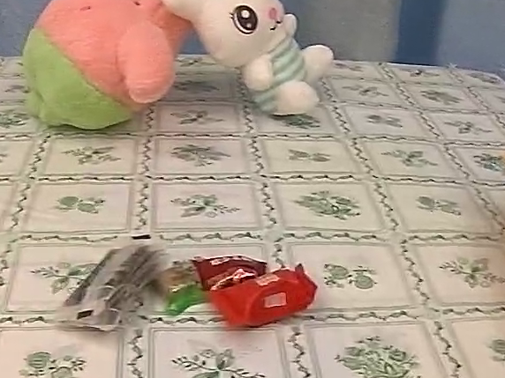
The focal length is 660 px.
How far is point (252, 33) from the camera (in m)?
0.607
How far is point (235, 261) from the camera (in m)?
0.458
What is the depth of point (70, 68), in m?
0.556
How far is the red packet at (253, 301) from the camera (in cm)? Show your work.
True size: about 6.4 cm
Edge pixels: (219, 312), (315, 284)
Size in the image = sqrt((315 - 219)^2 + (312 - 284)^2) = 100 px
Depth = focal length * true size / size in the image = 660 * 6.4 / 100 = 42.2 cm
